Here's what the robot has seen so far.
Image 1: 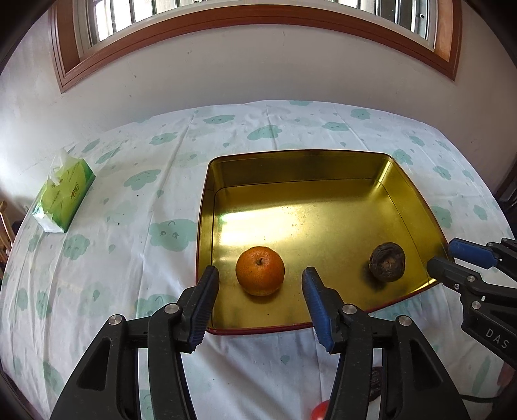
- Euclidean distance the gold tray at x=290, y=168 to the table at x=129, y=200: 0.232 metres.
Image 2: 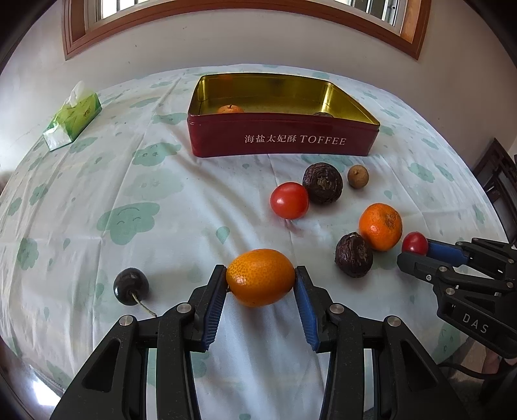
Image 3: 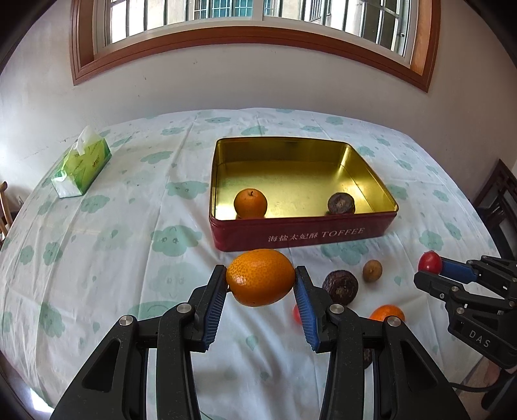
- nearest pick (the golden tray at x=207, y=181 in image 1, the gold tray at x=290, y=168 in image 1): The golden tray.
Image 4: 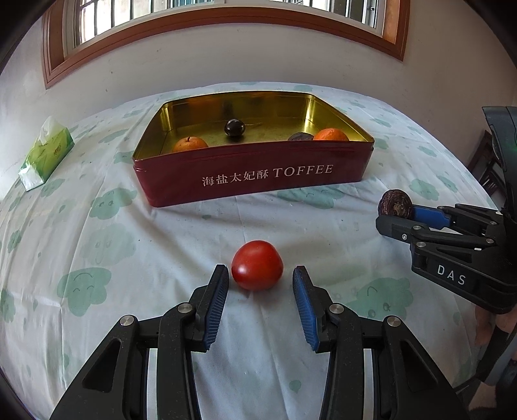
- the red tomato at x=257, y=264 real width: 0.030 metres.
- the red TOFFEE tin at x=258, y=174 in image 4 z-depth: 0.169 metres.
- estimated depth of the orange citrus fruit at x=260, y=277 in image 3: 0.103 metres.
